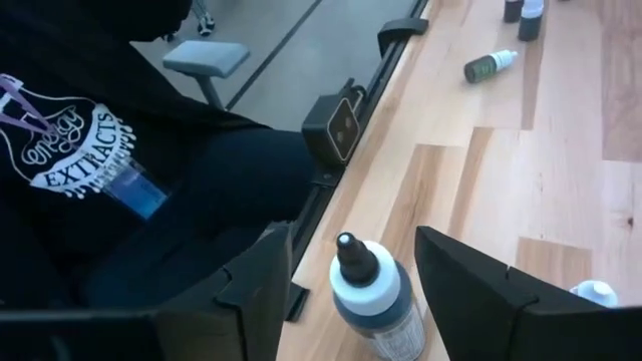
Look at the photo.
Please tell me how far I should go up or down in the gripper's frame to center on the larger bottle near (373, 294). Tell me briefly. -> A correction of 2.6 centimeters down.
I want to know how far the larger bottle near (373, 294) is from the camera. Tell me briefly. -> That's 12.2 centimeters.
